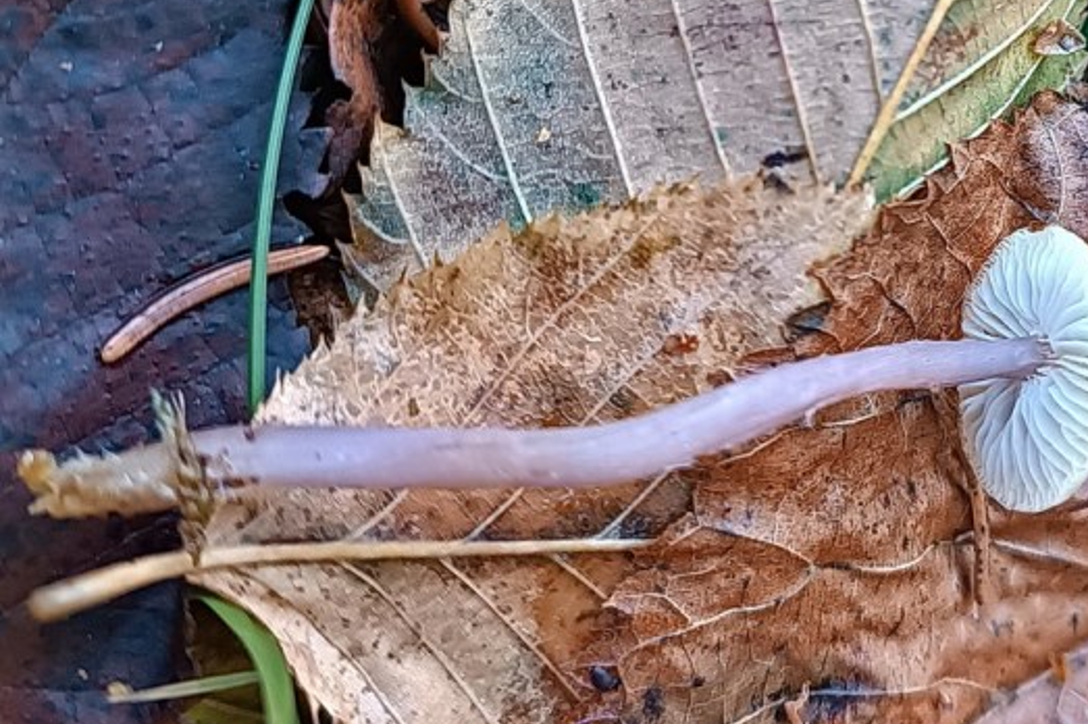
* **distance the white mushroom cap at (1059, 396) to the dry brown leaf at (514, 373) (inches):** 1.5
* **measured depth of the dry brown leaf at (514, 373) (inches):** 5.0
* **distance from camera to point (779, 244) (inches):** 5.0
